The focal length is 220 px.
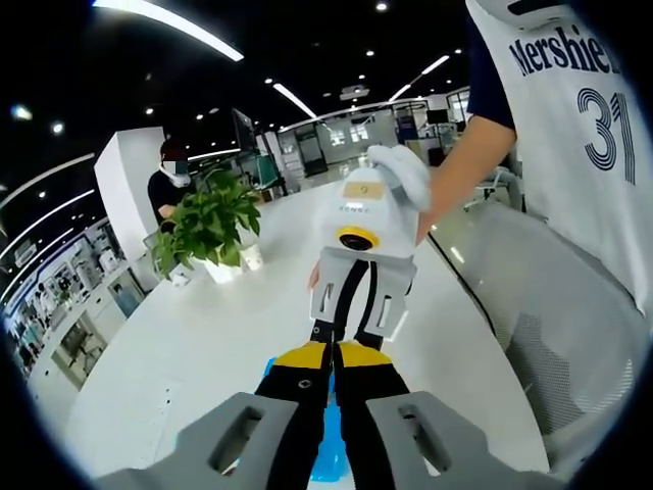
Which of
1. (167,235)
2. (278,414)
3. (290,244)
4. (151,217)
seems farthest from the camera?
(151,217)

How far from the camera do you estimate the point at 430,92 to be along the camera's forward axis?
4.446m

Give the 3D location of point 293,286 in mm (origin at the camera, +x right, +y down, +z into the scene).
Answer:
(-93, 99, 530)

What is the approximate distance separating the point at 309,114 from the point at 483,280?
6.151 m

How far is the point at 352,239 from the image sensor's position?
0.447 ft

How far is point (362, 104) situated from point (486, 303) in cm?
626.2

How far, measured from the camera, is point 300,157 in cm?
569.4

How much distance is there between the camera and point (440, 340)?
0.902ft

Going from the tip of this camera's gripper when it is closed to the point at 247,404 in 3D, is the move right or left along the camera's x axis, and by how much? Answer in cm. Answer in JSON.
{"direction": "left", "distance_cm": 2.9}

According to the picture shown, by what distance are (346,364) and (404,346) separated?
24.9 centimetres

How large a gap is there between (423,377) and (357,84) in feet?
18.599

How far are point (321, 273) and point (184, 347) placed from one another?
0.461 metres

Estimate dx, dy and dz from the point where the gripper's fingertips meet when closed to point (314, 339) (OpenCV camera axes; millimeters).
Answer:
(-17, 20, 55)

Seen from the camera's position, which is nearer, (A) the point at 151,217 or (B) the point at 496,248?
(B) the point at 496,248

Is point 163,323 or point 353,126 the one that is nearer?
point 163,323

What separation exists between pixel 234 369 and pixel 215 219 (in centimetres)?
35.3

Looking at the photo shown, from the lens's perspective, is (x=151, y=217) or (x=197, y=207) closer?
(x=197, y=207)

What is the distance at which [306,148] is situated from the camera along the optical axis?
5.606 metres

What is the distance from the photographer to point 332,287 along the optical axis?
183mm

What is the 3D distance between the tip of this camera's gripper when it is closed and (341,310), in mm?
60

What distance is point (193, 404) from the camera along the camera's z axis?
24.8 cm

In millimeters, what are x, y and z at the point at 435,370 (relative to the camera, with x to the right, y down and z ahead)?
(144, 169, 236)

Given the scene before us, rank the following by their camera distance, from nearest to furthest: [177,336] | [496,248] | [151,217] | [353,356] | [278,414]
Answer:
[278,414] → [353,356] → [496,248] → [177,336] → [151,217]

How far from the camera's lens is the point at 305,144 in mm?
5560

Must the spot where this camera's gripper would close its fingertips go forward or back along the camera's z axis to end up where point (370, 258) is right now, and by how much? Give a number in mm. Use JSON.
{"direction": "forward", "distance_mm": 59}

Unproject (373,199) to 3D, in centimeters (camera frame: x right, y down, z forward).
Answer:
(2.6, -2.8, 12.5)

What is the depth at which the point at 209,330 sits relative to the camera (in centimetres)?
44.2
